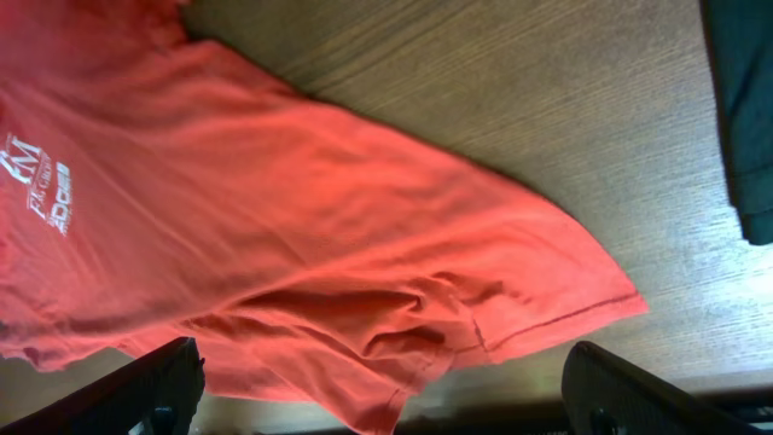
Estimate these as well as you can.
If the dark garment at <742, 58> is the target, which direction of camera turn would worsen the aim, right or left? -> left
Tapping the dark garment at <742, 58> on its left edge sends it which way, toward the centre or away from the centre of the image? -> away from the centre
